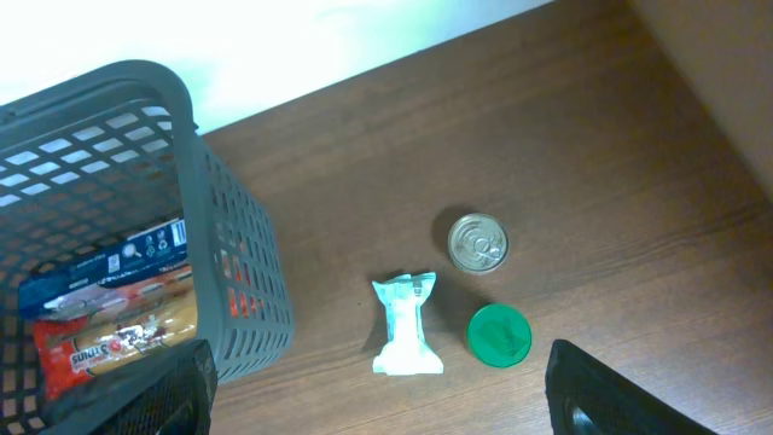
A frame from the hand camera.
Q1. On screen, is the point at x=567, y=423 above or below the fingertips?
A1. below

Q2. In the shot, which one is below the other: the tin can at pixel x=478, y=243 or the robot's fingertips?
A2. the robot's fingertips

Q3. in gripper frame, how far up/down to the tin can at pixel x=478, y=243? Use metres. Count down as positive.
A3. 0.164

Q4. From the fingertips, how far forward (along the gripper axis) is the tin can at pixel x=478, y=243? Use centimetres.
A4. 36.2

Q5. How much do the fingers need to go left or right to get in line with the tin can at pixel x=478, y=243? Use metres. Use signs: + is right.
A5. 0.117

